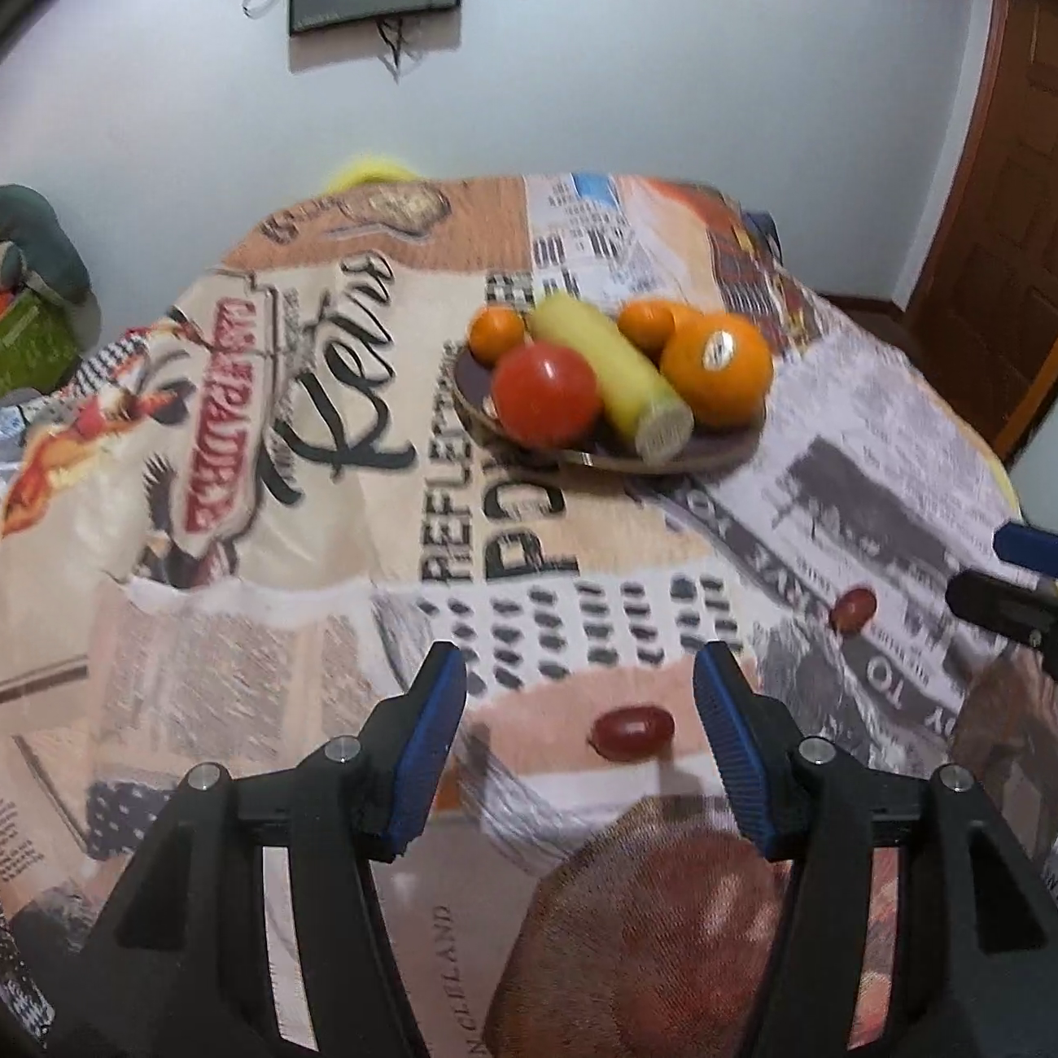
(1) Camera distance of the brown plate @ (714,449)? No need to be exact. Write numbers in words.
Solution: two hundred sixty-four millimetres
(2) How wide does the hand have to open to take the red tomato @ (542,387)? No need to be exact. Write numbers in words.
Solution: forty-seven millimetres
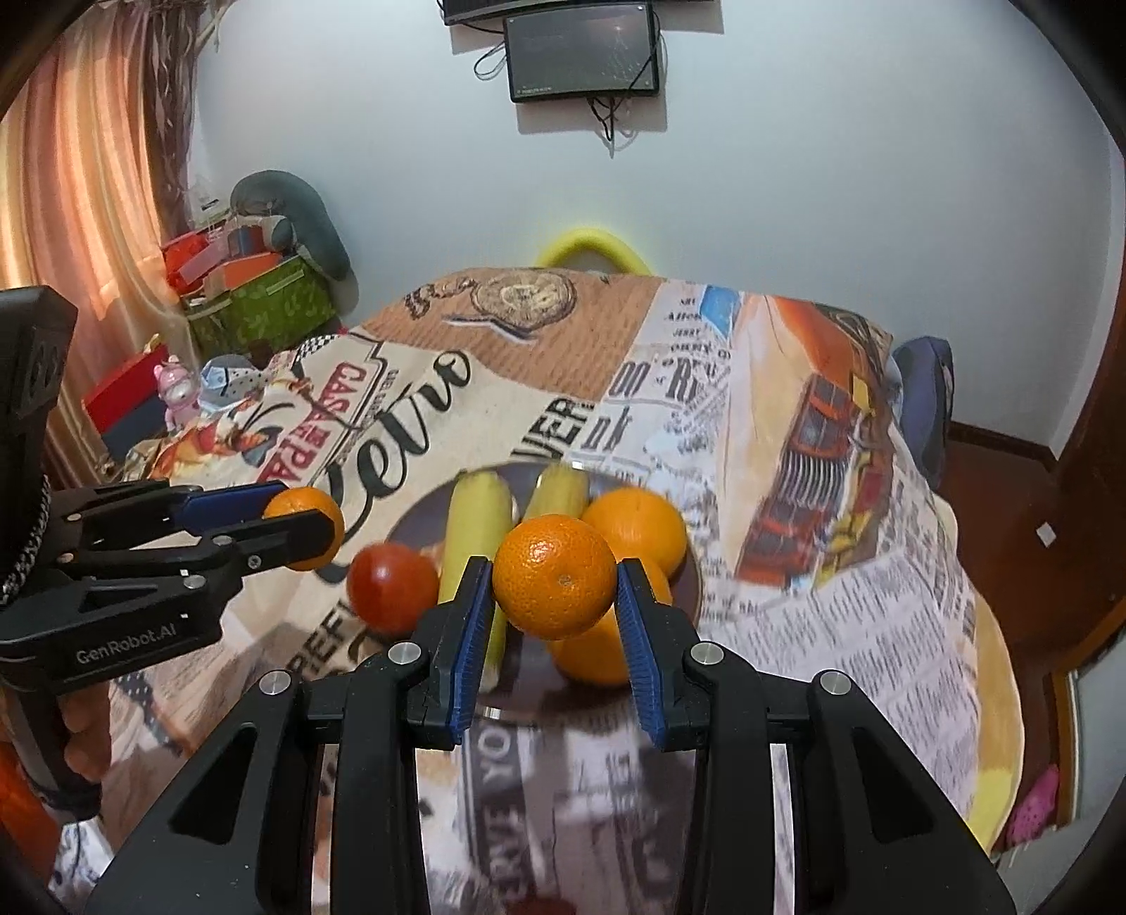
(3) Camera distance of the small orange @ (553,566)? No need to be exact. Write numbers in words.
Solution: one hundred four millimetres
